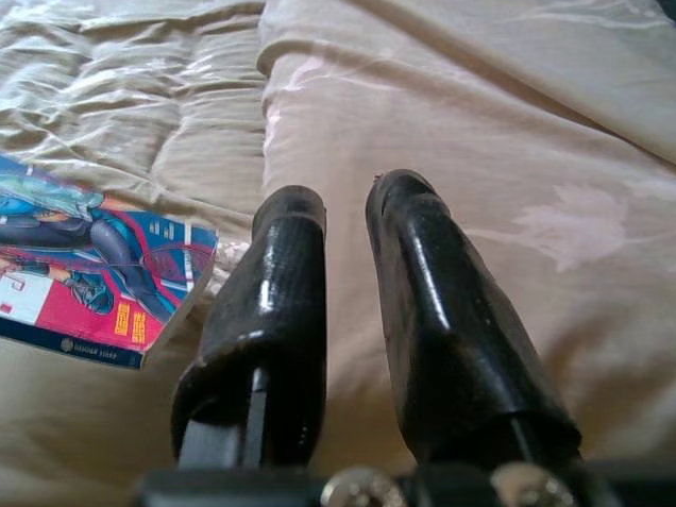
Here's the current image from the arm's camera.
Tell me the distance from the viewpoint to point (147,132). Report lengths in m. 0.470 m.
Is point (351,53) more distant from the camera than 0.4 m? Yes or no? No.
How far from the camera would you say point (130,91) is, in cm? 50.9 cm.
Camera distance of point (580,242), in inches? 8.9 in.
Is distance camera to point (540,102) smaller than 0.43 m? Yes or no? Yes.
